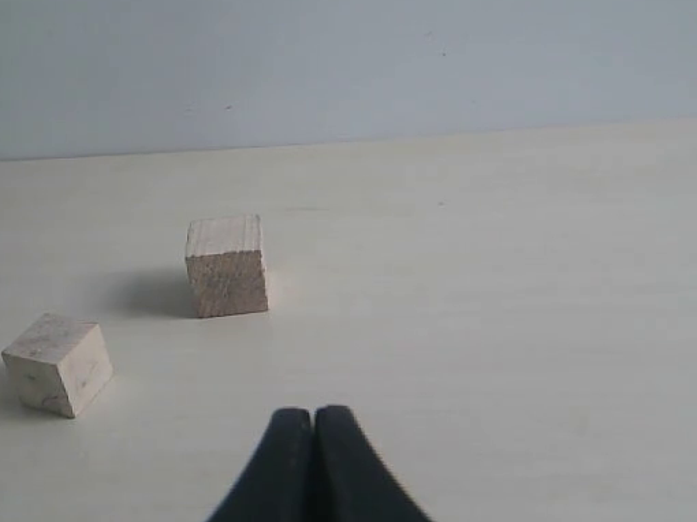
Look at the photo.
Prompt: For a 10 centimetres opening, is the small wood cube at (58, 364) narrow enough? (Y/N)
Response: Y

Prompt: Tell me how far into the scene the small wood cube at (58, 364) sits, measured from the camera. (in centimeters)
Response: 36.4 centimetres

